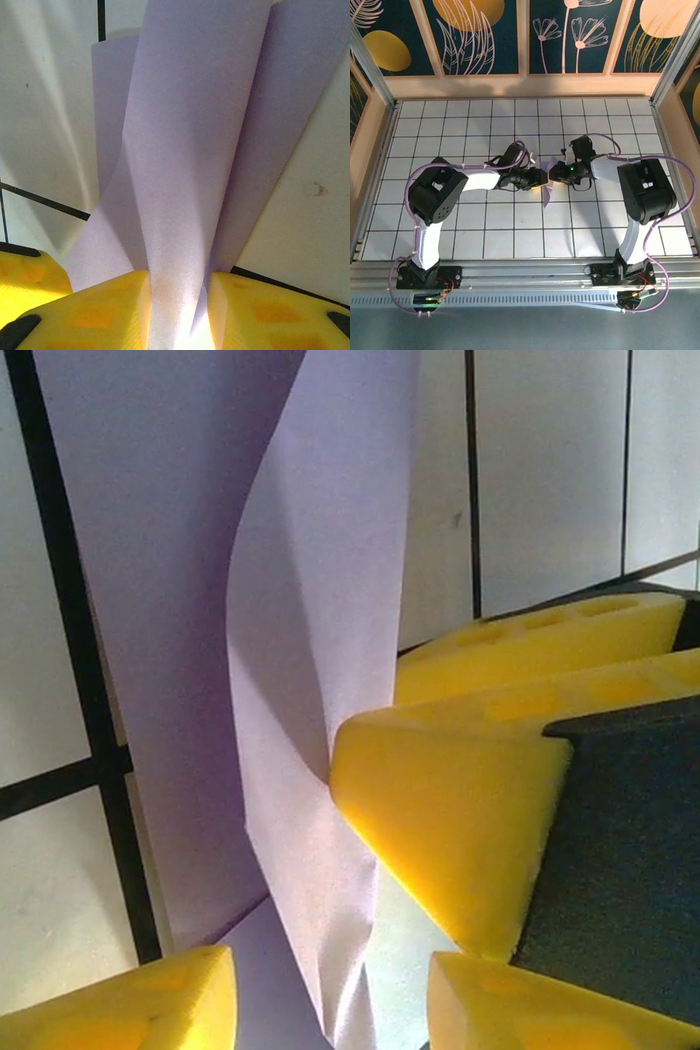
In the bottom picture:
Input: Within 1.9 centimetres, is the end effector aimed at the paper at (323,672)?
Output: No.
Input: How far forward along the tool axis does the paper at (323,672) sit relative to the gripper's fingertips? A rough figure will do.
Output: 3 centimetres.
